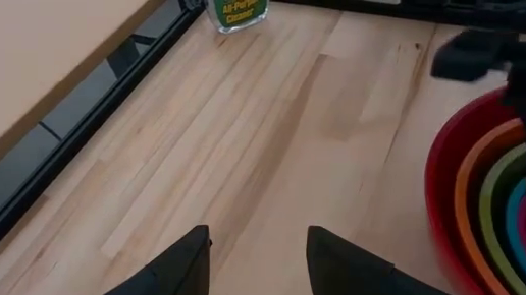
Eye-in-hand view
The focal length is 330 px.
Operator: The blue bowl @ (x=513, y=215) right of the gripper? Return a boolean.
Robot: true
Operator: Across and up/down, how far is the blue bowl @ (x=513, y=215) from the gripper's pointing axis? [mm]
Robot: 198mm right / 49mm down
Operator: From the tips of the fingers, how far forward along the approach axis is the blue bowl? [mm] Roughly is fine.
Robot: 128mm
